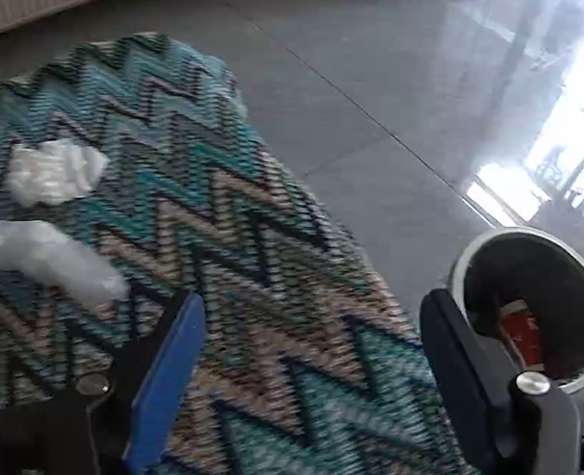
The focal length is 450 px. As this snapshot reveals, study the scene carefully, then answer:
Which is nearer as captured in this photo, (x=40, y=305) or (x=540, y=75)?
(x=40, y=305)

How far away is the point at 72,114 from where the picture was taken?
0.325 metres

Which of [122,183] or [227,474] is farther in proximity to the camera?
[122,183]

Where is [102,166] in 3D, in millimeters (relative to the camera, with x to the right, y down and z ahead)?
(-135, -47, 293)

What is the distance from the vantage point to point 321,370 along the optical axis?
22.9cm

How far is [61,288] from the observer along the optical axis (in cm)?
23.5

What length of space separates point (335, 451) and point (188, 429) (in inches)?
2.88

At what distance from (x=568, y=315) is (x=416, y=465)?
497 millimetres

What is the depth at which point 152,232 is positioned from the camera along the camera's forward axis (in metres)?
0.270

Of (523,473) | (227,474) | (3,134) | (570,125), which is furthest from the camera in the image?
(570,125)

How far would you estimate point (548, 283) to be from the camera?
0.590 metres

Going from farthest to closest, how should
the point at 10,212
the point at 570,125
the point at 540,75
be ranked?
the point at 540,75 → the point at 570,125 → the point at 10,212

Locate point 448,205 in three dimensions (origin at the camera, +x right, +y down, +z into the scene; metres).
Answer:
(0.343, -0.065, 0.933)

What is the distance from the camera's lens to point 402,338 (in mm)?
242

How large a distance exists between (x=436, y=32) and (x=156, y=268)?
149.5 cm

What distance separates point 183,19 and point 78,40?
34.8 centimetres

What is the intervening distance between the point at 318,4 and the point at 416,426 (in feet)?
5.004

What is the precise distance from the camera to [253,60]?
1.176m

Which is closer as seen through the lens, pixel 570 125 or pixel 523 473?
pixel 523 473

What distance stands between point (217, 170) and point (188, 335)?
21.3cm

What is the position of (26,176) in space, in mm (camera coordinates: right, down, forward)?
(-173, -34, 250)

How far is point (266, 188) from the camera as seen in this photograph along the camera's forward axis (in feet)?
0.965

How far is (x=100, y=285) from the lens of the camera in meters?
0.207
